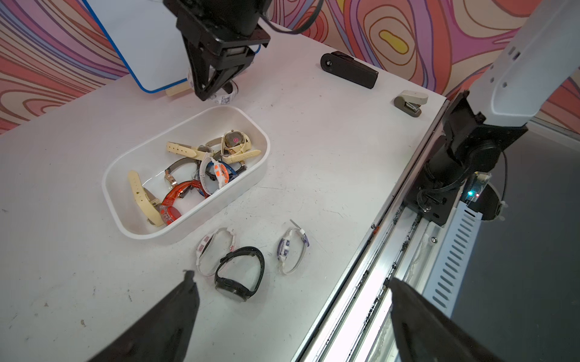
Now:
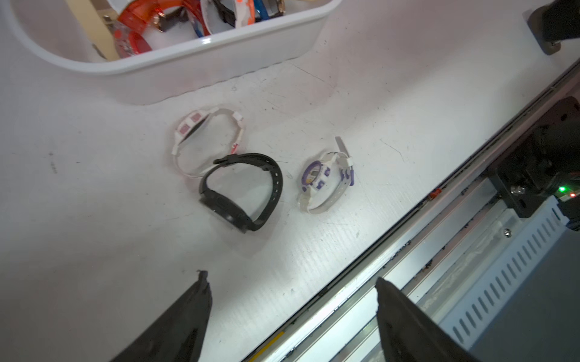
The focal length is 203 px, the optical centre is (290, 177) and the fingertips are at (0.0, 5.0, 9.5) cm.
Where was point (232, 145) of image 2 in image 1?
[230, 247]
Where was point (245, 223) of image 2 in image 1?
[244, 291]
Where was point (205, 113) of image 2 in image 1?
[211, 234]
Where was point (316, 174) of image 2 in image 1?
[282, 246]
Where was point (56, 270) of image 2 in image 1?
out of view
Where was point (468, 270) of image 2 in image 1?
[416, 277]
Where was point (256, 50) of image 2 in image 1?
[233, 191]
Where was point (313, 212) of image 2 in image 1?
[290, 273]
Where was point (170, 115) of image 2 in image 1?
[192, 243]
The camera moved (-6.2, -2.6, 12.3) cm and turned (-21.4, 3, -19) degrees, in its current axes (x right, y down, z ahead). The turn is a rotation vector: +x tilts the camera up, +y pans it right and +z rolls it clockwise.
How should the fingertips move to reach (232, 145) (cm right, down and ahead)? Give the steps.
In image 1: (230, 247)
Lens distortion: small
With the camera's turn undone = (230, 247) rotated by (21.4, -3, 19) degrees = (214, 146)
Shift in x = 214 - 232 = -18 px
Pixels from centre = 214 - 290 = -76 px
Depth = (focal length * move right - pixels from centre * move ahead) / shift = (203 * (-6.2) - (-76) * 12.3) / (-18) = (-1258.6 - (-934.8)) / (-18) = -323.8 / (-18) = 18.0 cm
Right of the camera: about -5.2 cm
Down from the camera: about -2.7 cm
Offset = (right, down, depth) - fingertips = (-5.2, -2.7, 18.0) - (0.0, 5.0, 9.5) = (-5.2, -7.7, 8.5) cm
Between the fingers? no
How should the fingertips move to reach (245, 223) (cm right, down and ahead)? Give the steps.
In image 1: (244, 291)
Lens distortion: small, but non-square pixels can throw off triangulation
Depth by eye: about 15.3 cm
Right of the camera: about -3.4 cm
Down from the camera: about 3.2 cm
Offset = (right, down, depth) - fingertips = (-3.4, 3.2, 15.3) - (0.0, 5.0, 9.5) = (-3.4, -1.8, 5.8) cm
Between the fingers? no
